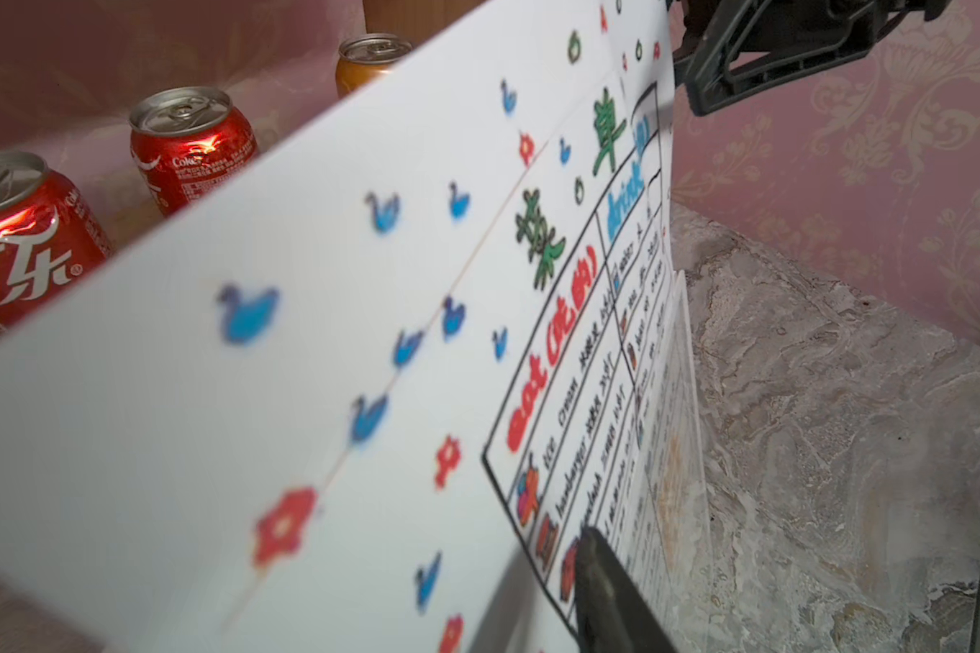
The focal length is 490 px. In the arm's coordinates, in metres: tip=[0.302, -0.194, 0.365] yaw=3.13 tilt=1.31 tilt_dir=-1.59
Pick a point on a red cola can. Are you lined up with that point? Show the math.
Red cola can: at (5, 231)
Spot straight below the gripper: (492, 550)
Error right in the image ~ -0.217 m
Error up in the image ~ 0.138 m
Image right, in the arm's axes = (cos(yaw), sin(yaw)) = (cos(3.13), sin(3.13)) = (-1.000, 0.012)
Image up, in the arm's axes = (-sin(yaw), cos(yaw)) = (-0.012, -1.000)
Move = error right * image right + error up * image up = -0.217 * (-1.000, 0.012) + 0.138 * (-0.012, -1.000) = (0.215, -0.141) m
Goal = tip + move = (0.302, -0.194) + (0.215, -0.141) = (0.517, -0.335) m
Distance to move = sqrt(0.215**2 + (-0.141)**2) = 0.257 m
Lined up (within 0.02 m)? 0.257 >= 0.02, so no
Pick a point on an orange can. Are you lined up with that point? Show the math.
Orange can: at (370, 55)
Spot straight below the gripper: (492, 550)
Error right in the image ~ -0.084 m
Error up in the image ~ 0.314 m
Image right, in the arm's axes = (cos(yaw), sin(yaw)) = (cos(3.13), sin(3.13)) = (-1.000, 0.012)
Image up, in the arm's axes = (-sin(yaw), cos(yaw)) = (-0.012, -1.000)
Move = error right * image right + error up * image up = -0.084 * (-1.000, 0.012) + 0.314 * (-0.012, -1.000) = (0.080, -0.315) m
Goal = tip + move = (0.302, -0.194) + (0.080, -0.315) = (0.382, -0.509) m
Distance to move = sqrt(0.080**2 + (-0.315)**2) = 0.325 m
Lined up (within 0.02 m)? 0.325 >= 0.02, so no
